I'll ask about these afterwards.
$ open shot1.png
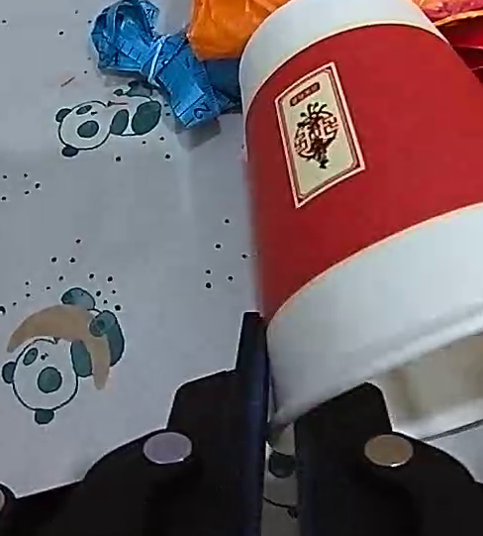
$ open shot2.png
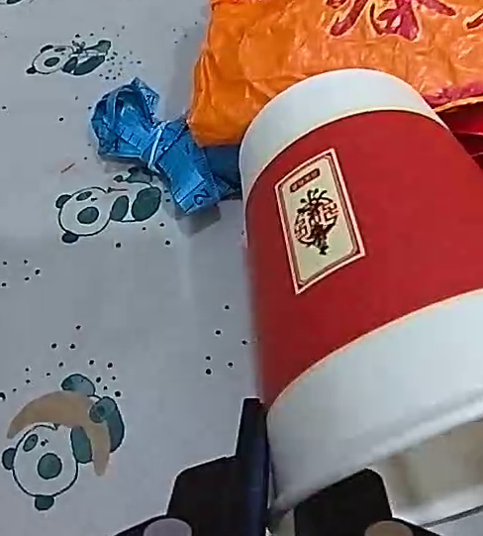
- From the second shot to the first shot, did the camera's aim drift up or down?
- Down
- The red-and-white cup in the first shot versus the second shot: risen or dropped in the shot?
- Risen
